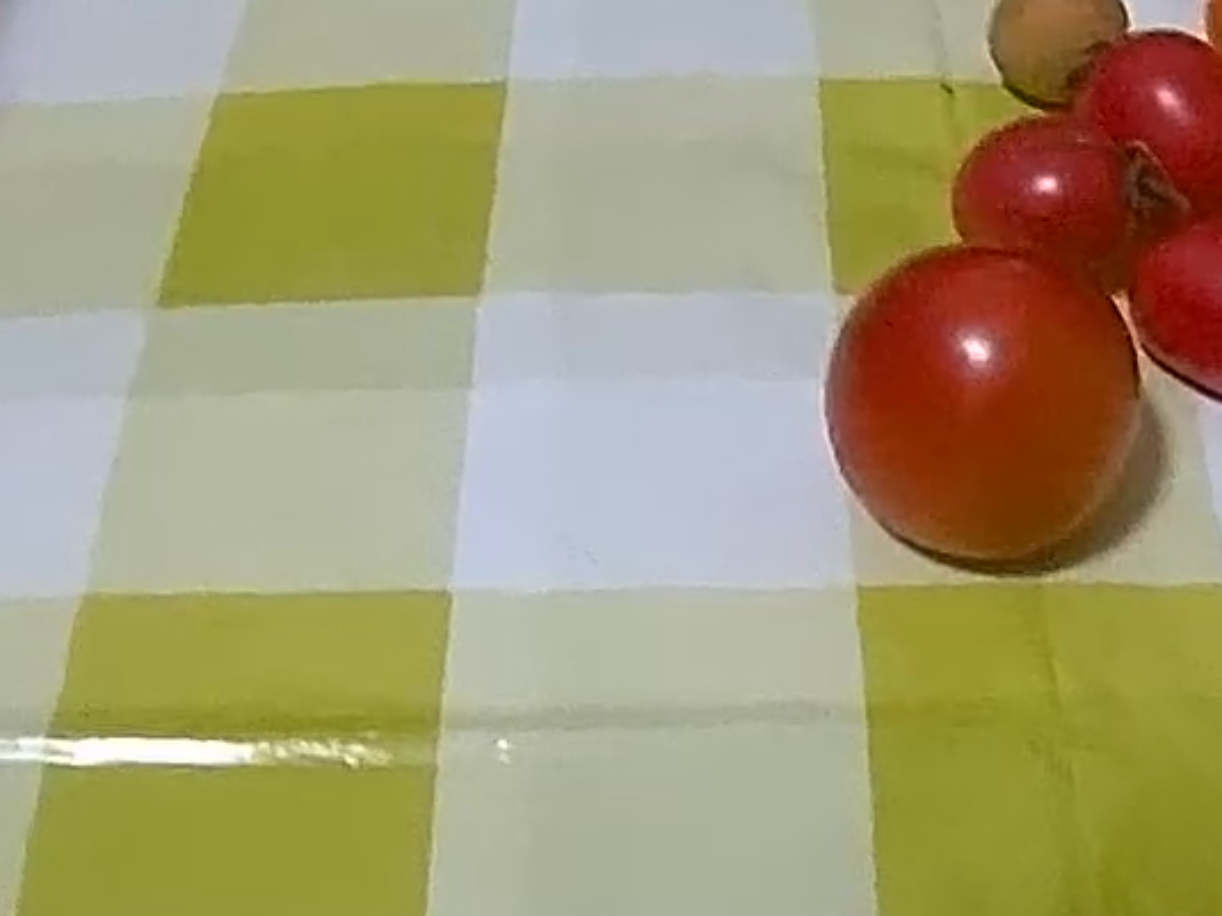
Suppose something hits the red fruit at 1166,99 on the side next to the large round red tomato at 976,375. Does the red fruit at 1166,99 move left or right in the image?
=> Right.
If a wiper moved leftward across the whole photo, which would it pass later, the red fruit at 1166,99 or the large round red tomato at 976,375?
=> The large round red tomato.
